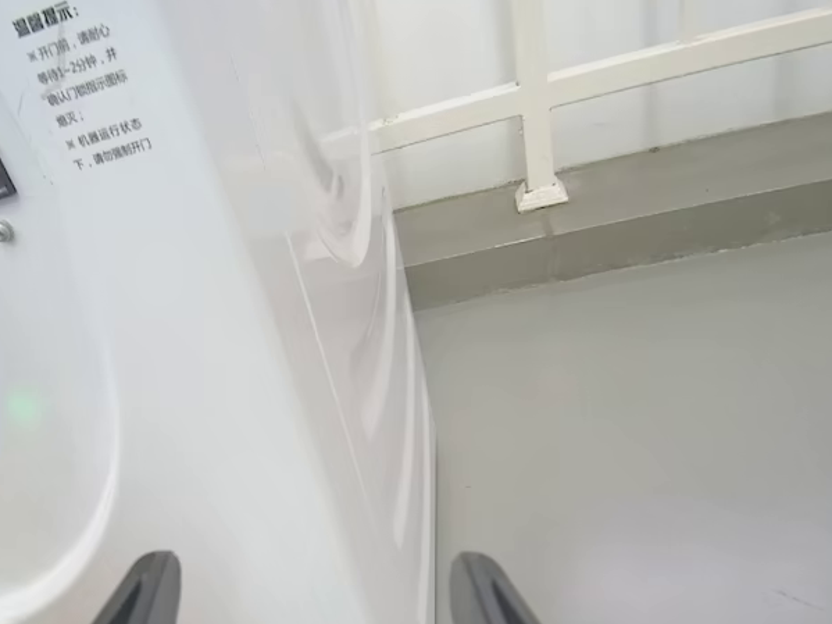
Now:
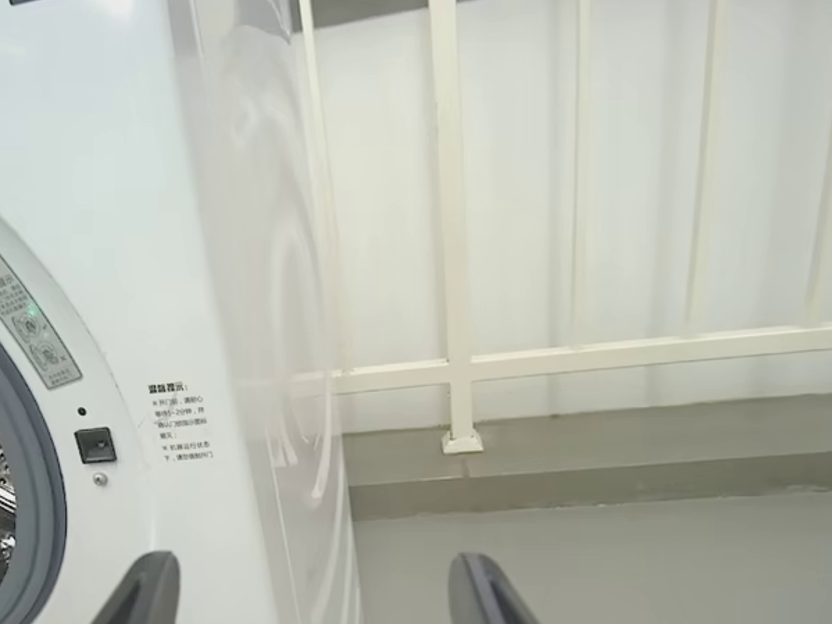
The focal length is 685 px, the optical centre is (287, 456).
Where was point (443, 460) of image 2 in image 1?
[519, 221]
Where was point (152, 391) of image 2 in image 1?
[21, 32]
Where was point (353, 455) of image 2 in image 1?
[407, 232]
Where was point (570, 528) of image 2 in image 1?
[684, 283]
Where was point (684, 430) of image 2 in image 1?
[828, 140]
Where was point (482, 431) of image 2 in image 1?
[566, 178]
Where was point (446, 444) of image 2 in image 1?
[521, 199]
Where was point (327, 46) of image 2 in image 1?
out of view
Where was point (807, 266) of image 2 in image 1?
out of view
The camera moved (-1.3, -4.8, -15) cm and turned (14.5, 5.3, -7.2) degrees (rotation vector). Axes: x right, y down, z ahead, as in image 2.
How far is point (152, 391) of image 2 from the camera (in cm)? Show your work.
Match in image 1: (21, 32)
Lens distortion: small
Without the rotation = (21, 32) rotated by (-14.5, -5.3, 7.2) degrees = (23, 203)
Shift in y = 203 - 391 = -188 px
Pixels from centre = 203 - 456 = -253 px
Depth = (focal length * move down - pixels from centre * move ahead) / shift = (685 * (-4.8) - (-253) * (-15)) / (-188) = (-3288 - 3795) / (-188) = -7083 / (-188) = 37.7 cm
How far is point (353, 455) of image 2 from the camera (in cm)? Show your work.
Match in image 1: (407, 232)
Lens distortion: small
Without the rotation = (407, 232) rotated by (-14.5, -5.3, 7.2) degrees = (353, 426)
Shift in y = 426 - 455 = -29 px
Pixels from centre = 426 - 456 = -30 px
Depth = (focal length * move down - pixels from centre * move ahead) / shift = (685 * (-4.8) - (-30) * (-15)) / (-29) = (-3288 - 450) / (-29) = -3738 / (-29) = 128.9 cm
